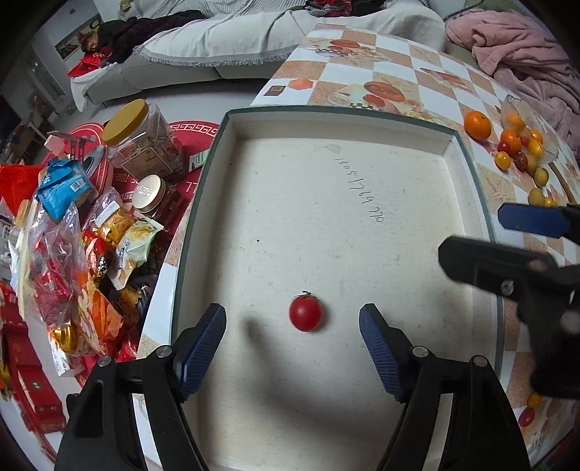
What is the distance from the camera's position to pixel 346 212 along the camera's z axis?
158 mm

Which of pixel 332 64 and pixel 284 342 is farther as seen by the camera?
pixel 332 64

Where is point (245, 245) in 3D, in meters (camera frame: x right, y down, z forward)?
(-0.033, -0.001, 0.155)

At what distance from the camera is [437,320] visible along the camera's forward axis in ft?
0.423

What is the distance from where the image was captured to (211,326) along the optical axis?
0.094 m

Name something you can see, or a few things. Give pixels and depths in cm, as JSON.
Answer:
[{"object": "yellow-lidded jar", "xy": [141, 141], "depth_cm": 29.9}, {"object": "shallow white box", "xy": [363, 225], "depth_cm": 15.4}, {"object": "red cherry tomato", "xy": [305, 312], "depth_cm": 12.2}]

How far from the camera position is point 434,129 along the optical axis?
0.150 m

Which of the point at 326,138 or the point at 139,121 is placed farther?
the point at 139,121

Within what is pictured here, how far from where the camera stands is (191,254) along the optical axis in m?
0.129

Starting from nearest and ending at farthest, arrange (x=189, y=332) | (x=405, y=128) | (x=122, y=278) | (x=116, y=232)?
(x=189, y=332)
(x=405, y=128)
(x=122, y=278)
(x=116, y=232)

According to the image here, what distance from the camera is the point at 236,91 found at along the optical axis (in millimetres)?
1038

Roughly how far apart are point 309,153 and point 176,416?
19.1 cm

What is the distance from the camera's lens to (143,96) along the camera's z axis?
122.6 cm

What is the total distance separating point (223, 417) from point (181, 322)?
7.7 cm

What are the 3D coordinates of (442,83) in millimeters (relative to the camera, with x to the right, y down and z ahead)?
(239, -261, 221)

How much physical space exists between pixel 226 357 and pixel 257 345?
24mm

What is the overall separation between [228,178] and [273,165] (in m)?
0.039

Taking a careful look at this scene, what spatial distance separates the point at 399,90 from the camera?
21.2 centimetres
